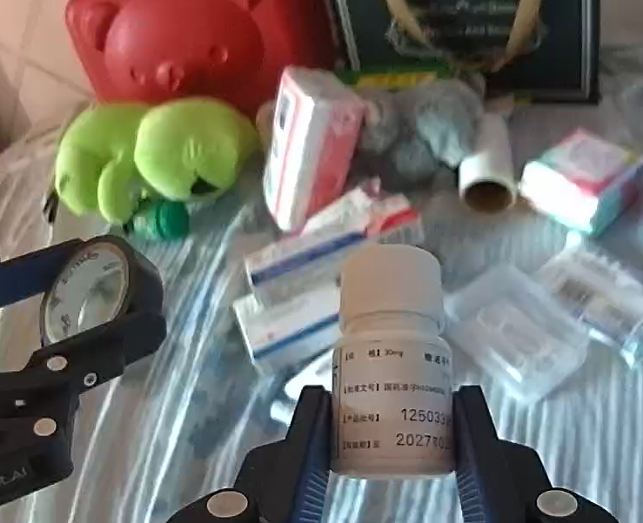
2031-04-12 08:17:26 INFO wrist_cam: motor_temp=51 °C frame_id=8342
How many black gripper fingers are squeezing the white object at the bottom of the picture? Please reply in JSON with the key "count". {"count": 2}
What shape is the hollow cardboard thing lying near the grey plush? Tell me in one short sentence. It is a hollow cylinder.
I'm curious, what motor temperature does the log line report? 51 °C
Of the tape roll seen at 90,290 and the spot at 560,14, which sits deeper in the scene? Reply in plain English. I'd go with the spot at 560,14.
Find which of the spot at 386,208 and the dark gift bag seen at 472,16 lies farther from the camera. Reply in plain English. That's the dark gift bag seen at 472,16.
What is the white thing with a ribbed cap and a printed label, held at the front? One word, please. Bottle
